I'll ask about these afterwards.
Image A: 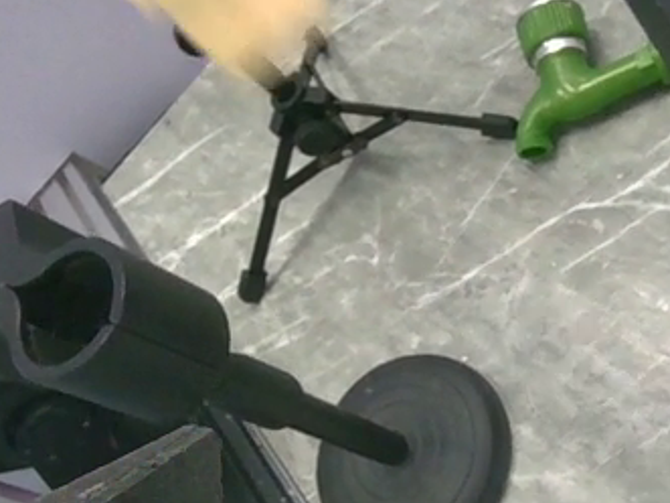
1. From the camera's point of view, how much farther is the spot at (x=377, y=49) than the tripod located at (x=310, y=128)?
9 cm.
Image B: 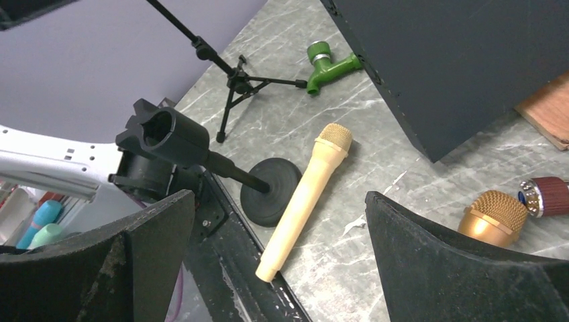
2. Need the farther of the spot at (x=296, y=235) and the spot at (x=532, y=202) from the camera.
The spot at (x=296, y=235).
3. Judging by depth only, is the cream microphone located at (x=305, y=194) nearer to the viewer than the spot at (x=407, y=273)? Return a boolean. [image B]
False
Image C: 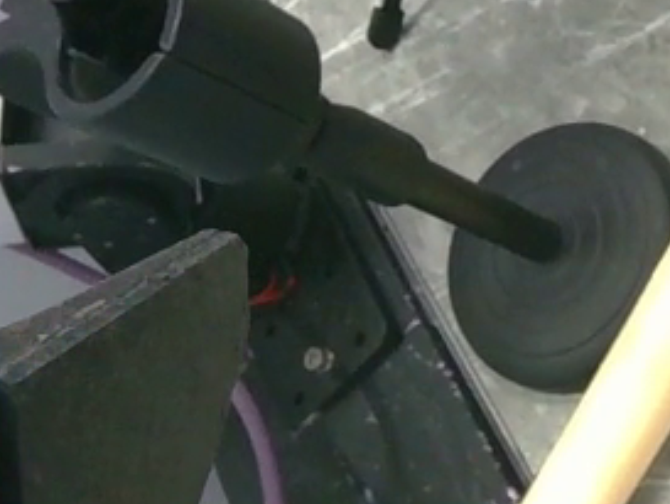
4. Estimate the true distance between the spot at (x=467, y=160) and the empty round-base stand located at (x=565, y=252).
9 cm.
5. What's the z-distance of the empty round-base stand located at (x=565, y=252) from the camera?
41 cm.
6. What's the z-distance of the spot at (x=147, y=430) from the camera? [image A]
48 cm.
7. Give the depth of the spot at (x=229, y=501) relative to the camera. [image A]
50 cm.
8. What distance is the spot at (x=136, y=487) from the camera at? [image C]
13 cm.
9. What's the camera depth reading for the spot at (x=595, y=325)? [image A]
42 cm.
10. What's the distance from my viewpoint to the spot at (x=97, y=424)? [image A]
46 cm.
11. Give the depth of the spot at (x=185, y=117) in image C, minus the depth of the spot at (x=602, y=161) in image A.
-22 cm.
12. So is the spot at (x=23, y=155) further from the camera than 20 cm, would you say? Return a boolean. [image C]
True
